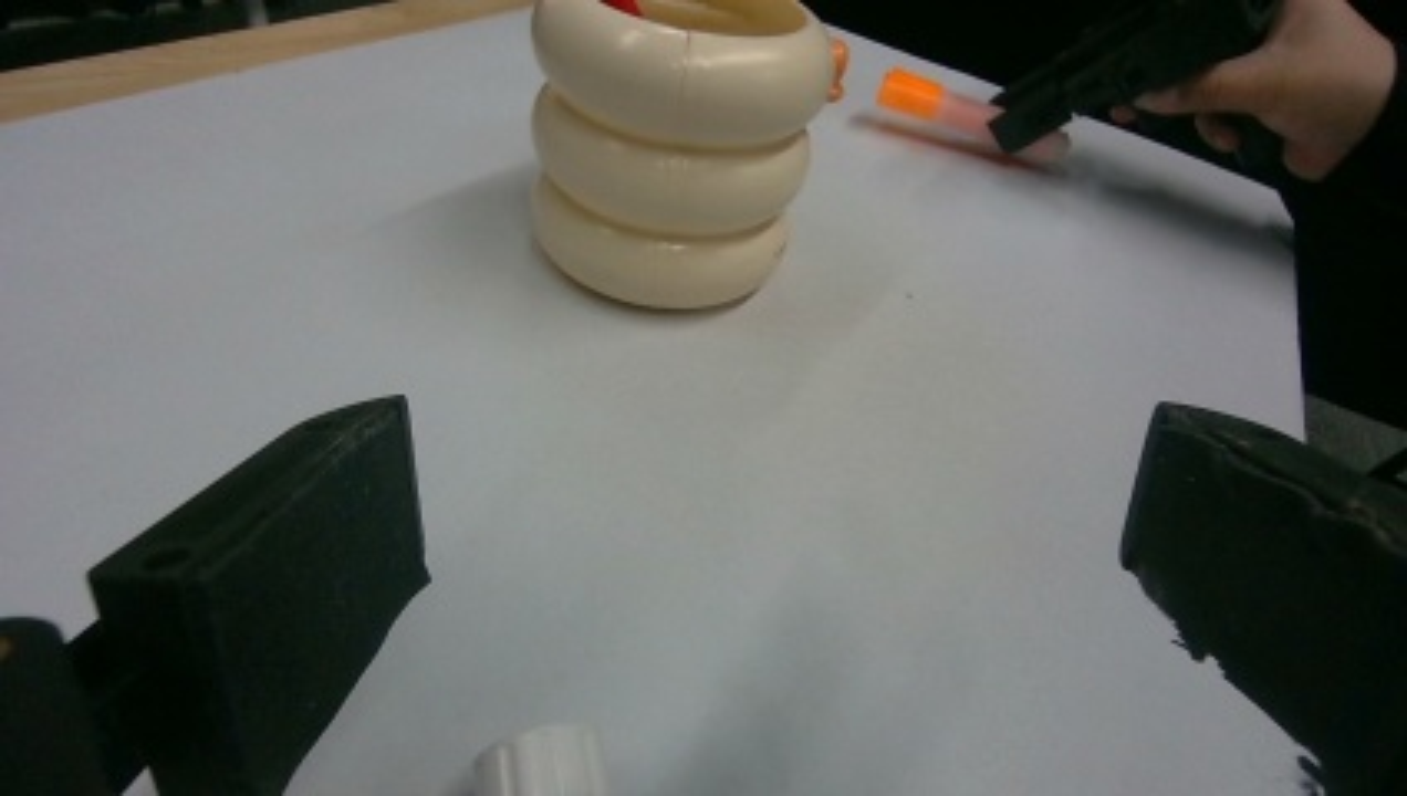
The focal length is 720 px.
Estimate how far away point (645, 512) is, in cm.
20.6
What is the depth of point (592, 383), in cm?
24.1
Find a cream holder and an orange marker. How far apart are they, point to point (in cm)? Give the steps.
Cream holder: pixel (681, 97), depth: about 21.4 cm
Orange marker: pixel (917, 94), depth: about 41.9 cm
Gap across the image: about 15.8 cm
Depth gap = 41.9 - 21.4 = 20.5 cm
Total distance = sqrt(gap across the image^2 + depth gap^2) = sqrt(15.8^2 + 20.5^2) = 25.9 cm
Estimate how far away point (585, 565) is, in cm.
19.1
